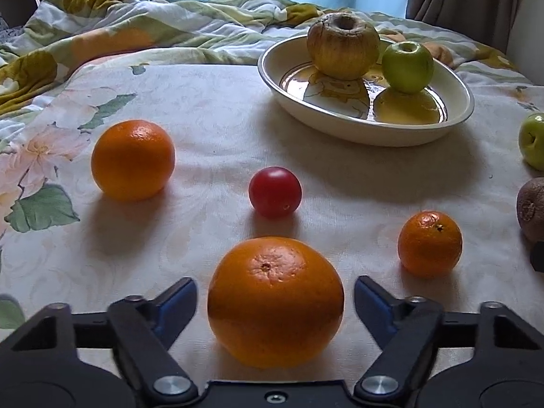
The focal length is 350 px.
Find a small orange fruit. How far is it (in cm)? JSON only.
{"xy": [275, 294], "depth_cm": 11.8}
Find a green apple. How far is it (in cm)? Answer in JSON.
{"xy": [406, 62], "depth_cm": 29.4}
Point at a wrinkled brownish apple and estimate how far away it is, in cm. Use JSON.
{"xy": [343, 43], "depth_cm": 29.3}
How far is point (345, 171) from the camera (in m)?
0.25
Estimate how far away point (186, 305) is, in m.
0.12
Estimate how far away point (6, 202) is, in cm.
21.8
